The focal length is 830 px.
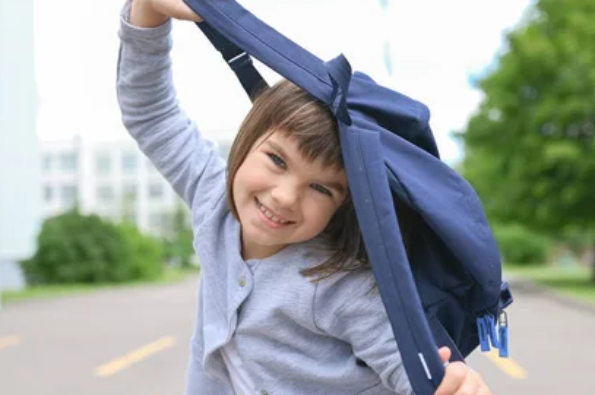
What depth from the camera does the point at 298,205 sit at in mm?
1702

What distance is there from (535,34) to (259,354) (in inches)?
849

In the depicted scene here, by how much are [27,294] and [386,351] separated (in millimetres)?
21466

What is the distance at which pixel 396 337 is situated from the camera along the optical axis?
1.43 meters

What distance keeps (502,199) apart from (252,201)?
22202 mm

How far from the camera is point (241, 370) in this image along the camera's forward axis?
1895mm

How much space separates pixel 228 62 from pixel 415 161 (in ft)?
1.60

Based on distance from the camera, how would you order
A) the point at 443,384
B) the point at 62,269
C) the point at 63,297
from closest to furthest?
the point at 443,384 < the point at 63,297 < the point at 62,269

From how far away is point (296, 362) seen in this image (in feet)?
5.87

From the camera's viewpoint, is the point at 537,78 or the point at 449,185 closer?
the point at 449,185

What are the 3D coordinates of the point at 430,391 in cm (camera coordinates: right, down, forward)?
(23, 33, 141)

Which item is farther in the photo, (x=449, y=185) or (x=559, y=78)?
(x=559, y=78)

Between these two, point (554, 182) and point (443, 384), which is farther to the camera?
point (554, 182)

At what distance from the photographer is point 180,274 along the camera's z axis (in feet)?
131

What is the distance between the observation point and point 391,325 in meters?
1.55

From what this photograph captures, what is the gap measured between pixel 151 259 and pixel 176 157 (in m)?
30.9

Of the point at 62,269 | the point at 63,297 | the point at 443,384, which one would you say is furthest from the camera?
the point at 62,269

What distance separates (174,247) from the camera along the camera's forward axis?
167ft

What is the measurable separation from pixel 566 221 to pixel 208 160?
22.6 metres

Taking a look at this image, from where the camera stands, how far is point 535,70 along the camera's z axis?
21697mm

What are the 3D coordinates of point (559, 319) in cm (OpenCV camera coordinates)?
(432, 202, 1372)

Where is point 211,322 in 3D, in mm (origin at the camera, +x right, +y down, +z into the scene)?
(-199, 288, 1910)

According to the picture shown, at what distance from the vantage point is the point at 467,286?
1.59 metres
